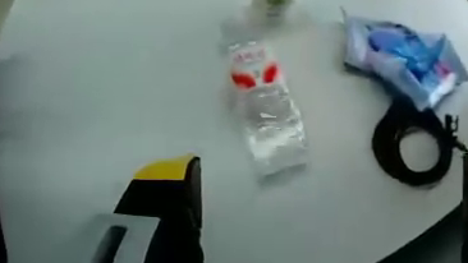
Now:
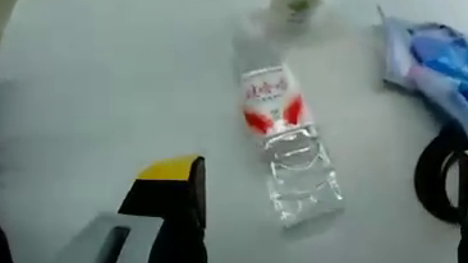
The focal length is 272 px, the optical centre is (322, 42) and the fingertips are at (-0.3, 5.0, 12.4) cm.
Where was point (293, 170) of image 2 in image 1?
[270, 132]
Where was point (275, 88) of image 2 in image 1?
[258, 56]
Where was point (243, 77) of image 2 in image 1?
[230, 49]
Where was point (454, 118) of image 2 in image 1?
[404, 93]
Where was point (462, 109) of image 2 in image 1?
[411, 85]
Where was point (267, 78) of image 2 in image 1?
[251, 49]
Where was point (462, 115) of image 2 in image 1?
[411, 91]
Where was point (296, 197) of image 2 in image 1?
[272, 149]
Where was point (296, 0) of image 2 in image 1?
out of view
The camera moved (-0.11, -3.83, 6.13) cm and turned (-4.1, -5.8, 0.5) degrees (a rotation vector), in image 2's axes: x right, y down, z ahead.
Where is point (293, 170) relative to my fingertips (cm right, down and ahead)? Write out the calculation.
Match in image 1: (270, 132)
Lens distortion: too large to triangulate
Estimated depth: about 17.9 cm
Right of the camera: about -2.1 cm
Down from the camera: about 9.2 cm
From the fingertips = (right, down, depth) - fingertips = (-2.1, 9.2, 17.9) - (-0.3, 5.0, 12.4) = (-1.8, 4.2, 5.5) cm
Is that point where the fingertips would close? no
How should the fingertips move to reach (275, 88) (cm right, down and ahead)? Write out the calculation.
Match in image 1: (258, 56)
Lens distortion: small
Corrected for the turn = (258, 56) rotated by (4.1, 5.8, -0.5) degrees = (287, 37)
Disparity in y = 37 - 88 = -51 px
Pixels from centre = 37 - 42 = -5 px
Depth = (focal length * move down - pixels from centre * move ahead) / disparity = (272 * (-3.83) - (-5) * 6.13) / (-51) = (-1041.76 - (-30.65)) / (-51) = -1011.11 / (-51) = 19.8 cm
Right of the camera = (x - centre x) * depth / focal length = (275 - 322) * 19.8 / 272 = -3.4 cm
Down from the camera = (y - centre y) * depth / focal length = (88 - 42) * 19.8 / 272 = 3.3 cm
From the fingertips = (right, down, depth) - fingertips = (-3.4, 3.3, 19.8) - (-0.3, 5.0, 12.4) = (-3.1, -1.7, 7.4) cm
Is that point where the fingertips would close? no
